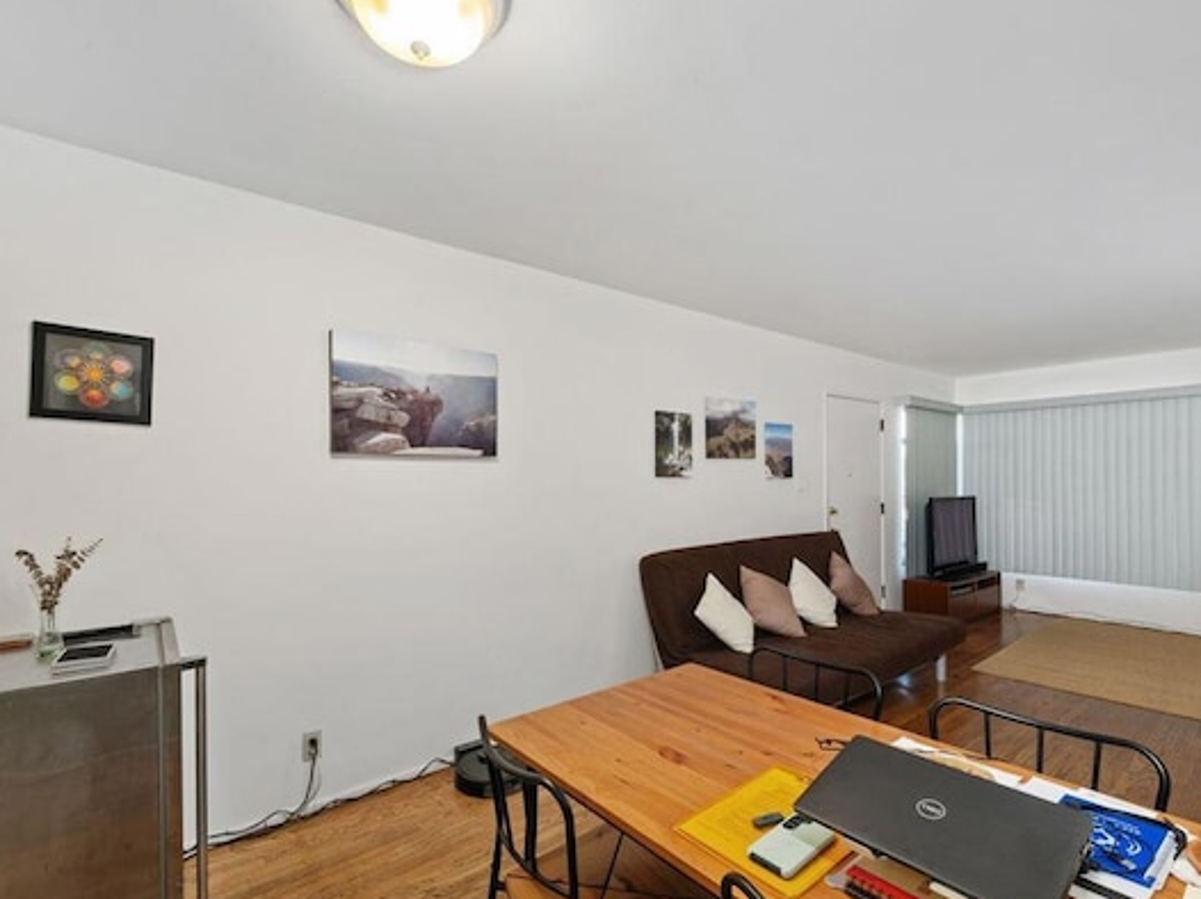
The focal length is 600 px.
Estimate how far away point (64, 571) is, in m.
1.729
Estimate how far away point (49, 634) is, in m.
1.600
